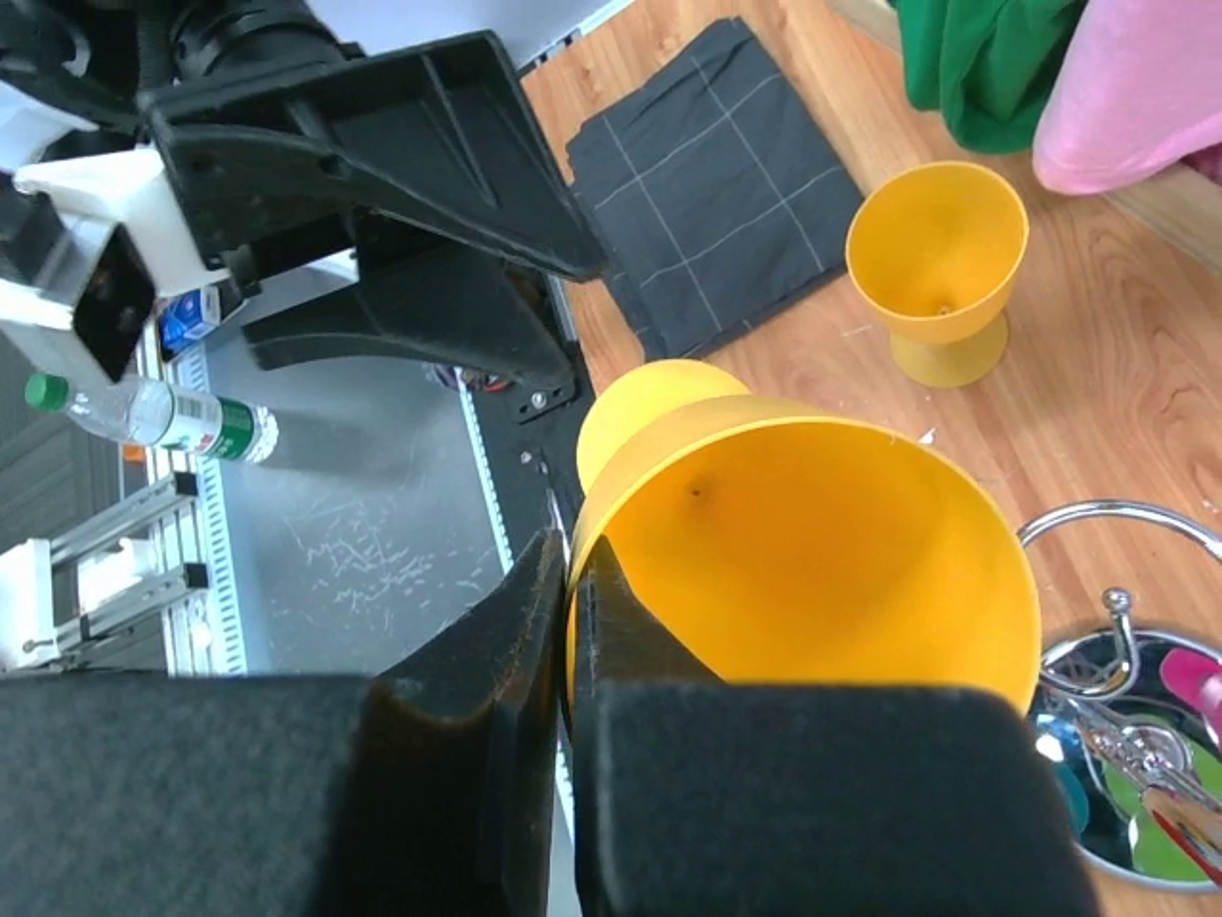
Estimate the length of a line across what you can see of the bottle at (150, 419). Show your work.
Actual size ≈ 6.2 cm
Edges: (146, 445), (157, 381)
Apparent size = sqrt((157 - 146)^2 + (445 - 381)^2) = 65 px
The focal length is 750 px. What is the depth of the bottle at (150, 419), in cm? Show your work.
Distance from the camera = focal length * actual size / apparent size = 750 * 6.2 / 65 = 71.5 cm
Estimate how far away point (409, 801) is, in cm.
4.1
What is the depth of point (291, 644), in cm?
74.9
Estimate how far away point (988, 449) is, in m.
0.49
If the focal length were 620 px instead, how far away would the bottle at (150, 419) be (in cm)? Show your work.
Distance from the camera = focal length * actual size / apparent size = 620 * 6.2 / 65 = 59.1 cm
